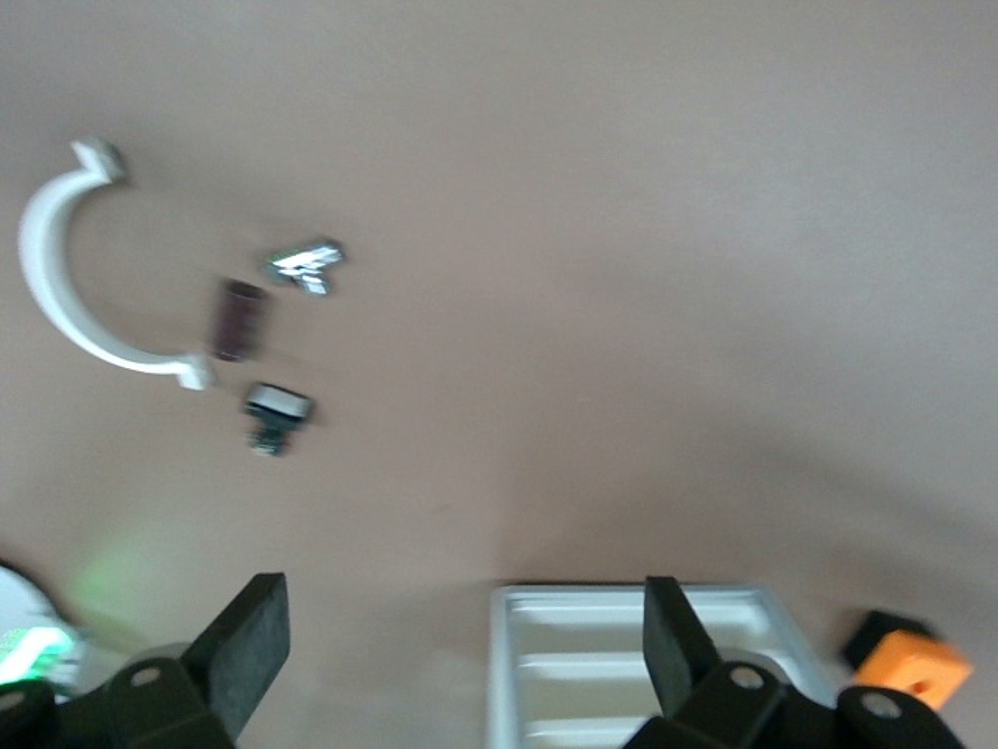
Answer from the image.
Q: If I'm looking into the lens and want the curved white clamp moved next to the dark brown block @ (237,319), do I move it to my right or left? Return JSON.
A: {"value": "left"}
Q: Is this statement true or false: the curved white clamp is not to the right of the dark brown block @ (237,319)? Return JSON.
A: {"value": "true"}
